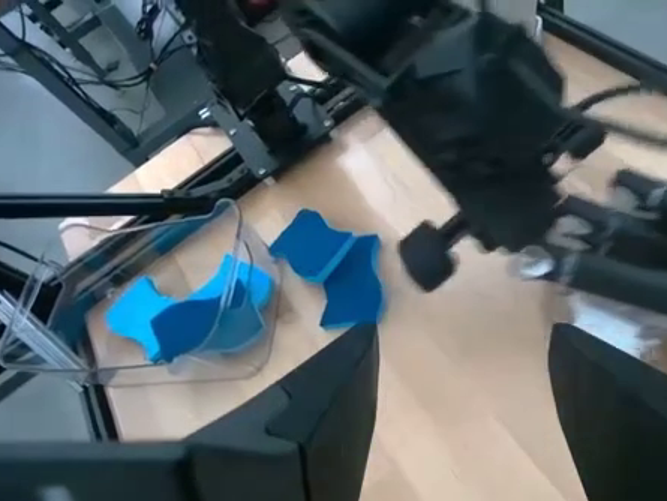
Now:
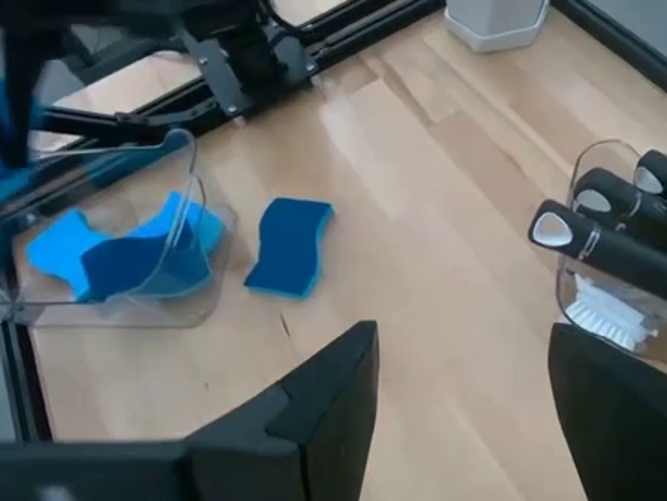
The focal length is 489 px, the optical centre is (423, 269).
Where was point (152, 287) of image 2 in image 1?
[213, 343]
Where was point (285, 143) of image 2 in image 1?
[313, 195]
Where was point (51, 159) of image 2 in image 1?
[113, 238]
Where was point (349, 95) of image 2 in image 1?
[365, 143]
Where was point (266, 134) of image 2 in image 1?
[294, 188]
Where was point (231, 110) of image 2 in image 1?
[261, 172]
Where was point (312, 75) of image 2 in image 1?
[330, 130]
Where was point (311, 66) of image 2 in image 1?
[327, 122]
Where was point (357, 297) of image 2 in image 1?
[393, 331]
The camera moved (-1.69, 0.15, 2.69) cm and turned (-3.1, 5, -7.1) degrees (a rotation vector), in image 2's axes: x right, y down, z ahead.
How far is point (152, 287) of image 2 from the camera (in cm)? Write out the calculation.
Match in image 1: (213, 343)
Lens distortion: small
Without the rotation = (213, 343) rotated by (3.1, -5, 7.1) degrees = (155, 289)
Disparity in x = 155 - 152 = 3 px, too small to triangulate
Depth ~ 44.4 cm
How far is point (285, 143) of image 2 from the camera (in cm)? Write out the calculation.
Match in image 1: (313, 195)
Lens distortion: small
Without the rotation = (313, 195) rotated by (3.1, -5, 7.1) degrees = (278, 149)
Disparity in x = 278 - 285 = -7 px, too small to triangulate
Depth ~ 57.1 cm
